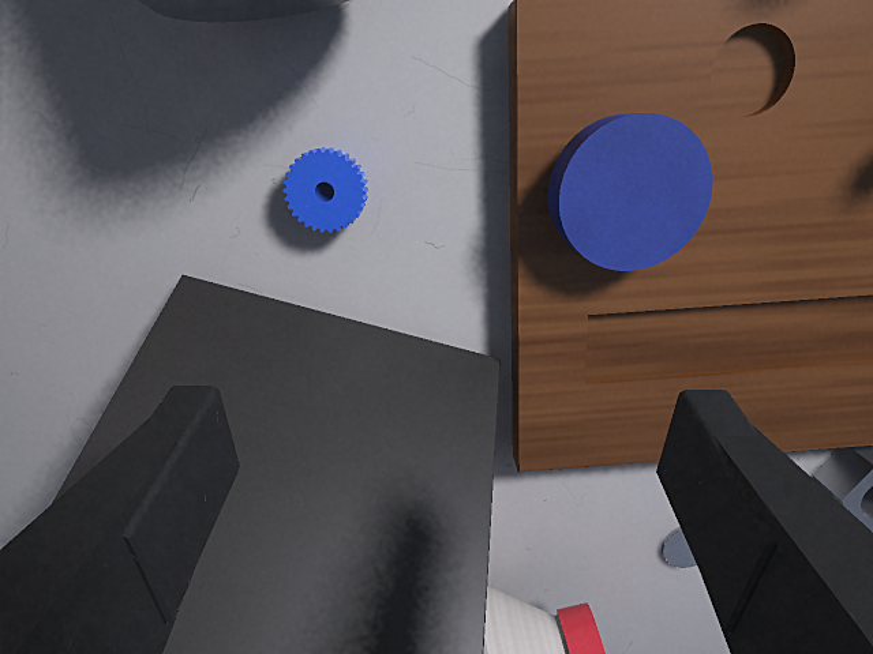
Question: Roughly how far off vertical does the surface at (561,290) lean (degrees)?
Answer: 90°.

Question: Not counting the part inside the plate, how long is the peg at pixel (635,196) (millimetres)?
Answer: 14 millimeters.

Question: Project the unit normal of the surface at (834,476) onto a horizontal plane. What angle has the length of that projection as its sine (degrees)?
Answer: 90°.

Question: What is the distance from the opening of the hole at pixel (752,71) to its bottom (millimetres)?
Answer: 4 millimeters.

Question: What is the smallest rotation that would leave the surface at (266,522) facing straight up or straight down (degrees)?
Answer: 58°.

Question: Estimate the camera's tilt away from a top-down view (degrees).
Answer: 21°.

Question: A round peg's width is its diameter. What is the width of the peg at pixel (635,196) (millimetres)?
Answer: 46 millimeters.

